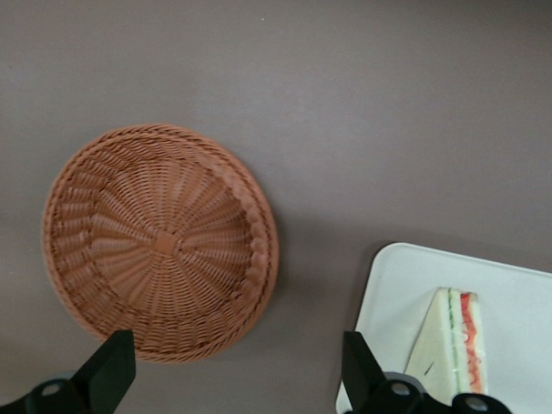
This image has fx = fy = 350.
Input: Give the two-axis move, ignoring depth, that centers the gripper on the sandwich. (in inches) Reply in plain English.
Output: I'd say 8.8 inches to the right and 5.0 inches down.
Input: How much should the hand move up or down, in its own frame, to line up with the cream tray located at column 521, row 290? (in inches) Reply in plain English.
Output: The up/down offset of the cream tray located at column 521, row 290 from the tool axis, in the tool frame, is 3.1 inches down.
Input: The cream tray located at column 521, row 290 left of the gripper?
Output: no
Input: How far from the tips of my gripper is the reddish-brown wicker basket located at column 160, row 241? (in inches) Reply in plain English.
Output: 12.9 inches in a straight line.
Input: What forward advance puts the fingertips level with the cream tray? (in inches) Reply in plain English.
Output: Something like 10.6 inches.
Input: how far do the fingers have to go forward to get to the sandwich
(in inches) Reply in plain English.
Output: Looks like 8.6 inches.
